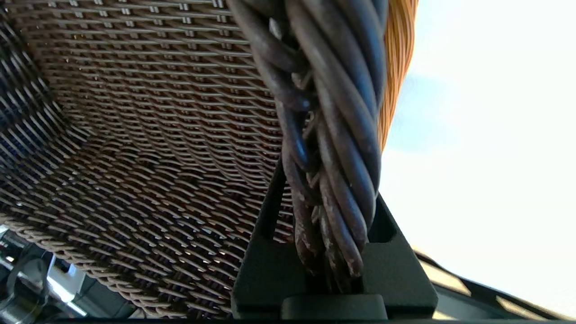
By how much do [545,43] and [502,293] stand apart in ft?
0.85

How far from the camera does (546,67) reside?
0.19 m

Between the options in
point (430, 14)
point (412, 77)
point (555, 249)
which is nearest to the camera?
point (430, 14)

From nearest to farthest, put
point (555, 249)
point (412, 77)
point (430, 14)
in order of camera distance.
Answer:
1. point (430, 14)
2. point (412, 77)
3. point (555, 249)

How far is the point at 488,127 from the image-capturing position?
0.737 feet

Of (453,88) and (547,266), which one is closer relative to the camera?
(453,88)

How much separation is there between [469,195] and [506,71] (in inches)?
4.52

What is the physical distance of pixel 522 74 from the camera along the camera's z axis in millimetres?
196

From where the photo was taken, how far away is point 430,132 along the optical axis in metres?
0.25

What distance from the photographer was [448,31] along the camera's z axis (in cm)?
19.9

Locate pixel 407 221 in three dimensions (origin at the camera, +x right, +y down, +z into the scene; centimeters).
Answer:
(12.8, 6.2, 31.2)

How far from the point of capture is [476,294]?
301mm

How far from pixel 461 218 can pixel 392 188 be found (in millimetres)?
71

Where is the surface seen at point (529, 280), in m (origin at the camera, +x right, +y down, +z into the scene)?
(0.242, 0.117, 0.290)

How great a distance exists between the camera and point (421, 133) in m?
0.25

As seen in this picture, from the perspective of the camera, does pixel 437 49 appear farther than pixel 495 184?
No

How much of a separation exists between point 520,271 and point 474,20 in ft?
0.82

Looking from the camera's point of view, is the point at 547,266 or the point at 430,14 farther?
the point at 547,266

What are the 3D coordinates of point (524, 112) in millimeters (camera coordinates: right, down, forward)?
(171, -37, 209)

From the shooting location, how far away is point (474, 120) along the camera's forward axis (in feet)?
0.74

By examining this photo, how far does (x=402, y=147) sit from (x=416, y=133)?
1.9 centimetres

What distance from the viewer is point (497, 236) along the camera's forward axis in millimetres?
276

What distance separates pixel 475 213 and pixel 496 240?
0.126ft
